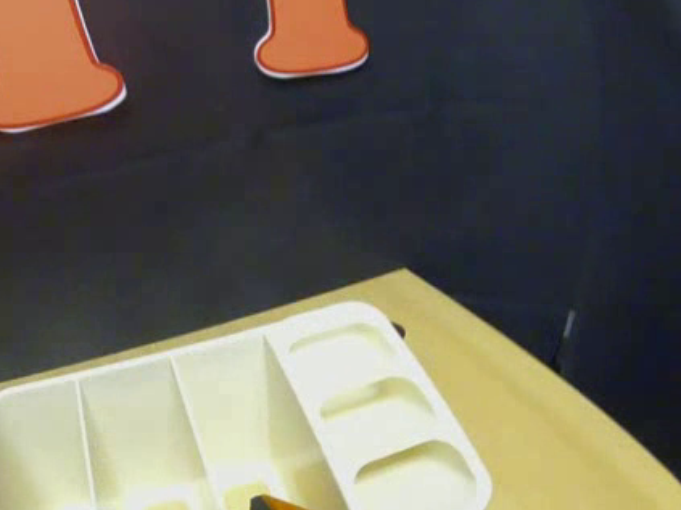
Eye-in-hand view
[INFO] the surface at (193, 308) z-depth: 62 centimetres
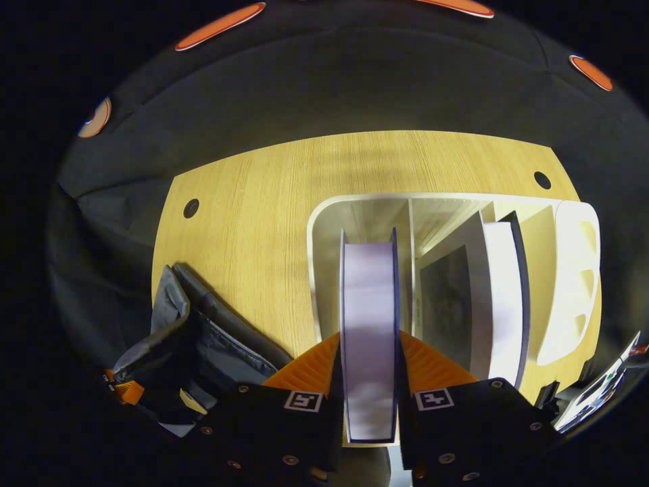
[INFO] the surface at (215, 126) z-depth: 33 centimetres
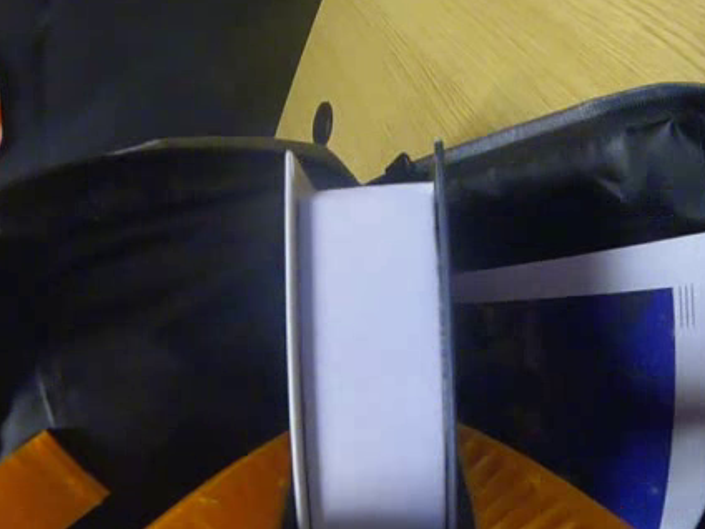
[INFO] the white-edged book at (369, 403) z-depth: 11 centimetres
